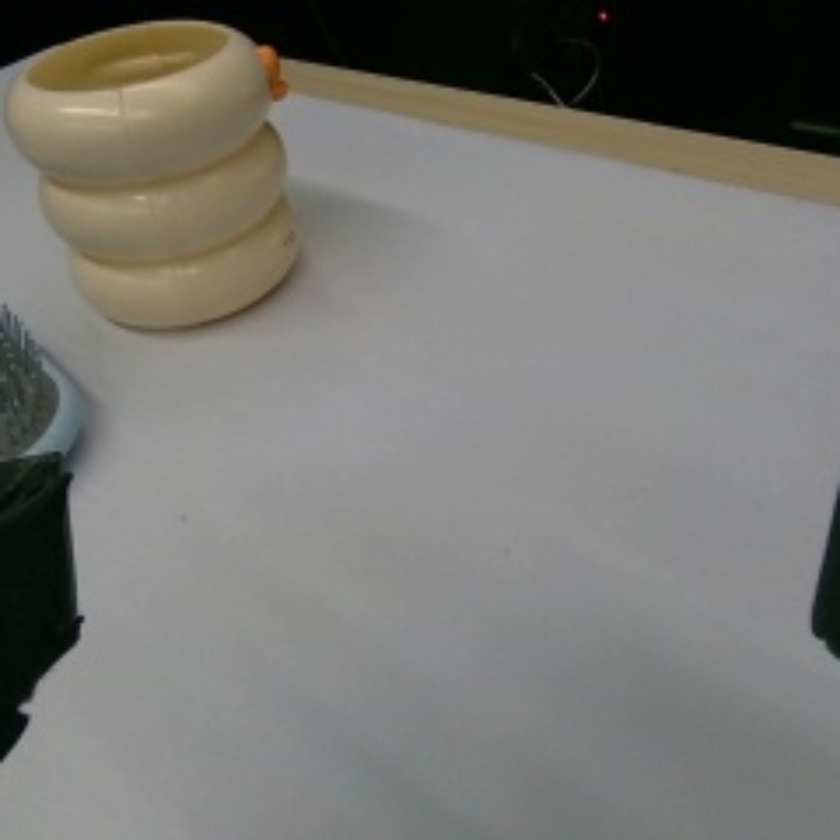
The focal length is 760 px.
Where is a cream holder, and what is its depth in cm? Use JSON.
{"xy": [141, 131], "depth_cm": 26.4}
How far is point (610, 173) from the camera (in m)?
0.380
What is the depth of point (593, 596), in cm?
20.8
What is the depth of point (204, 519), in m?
0.246
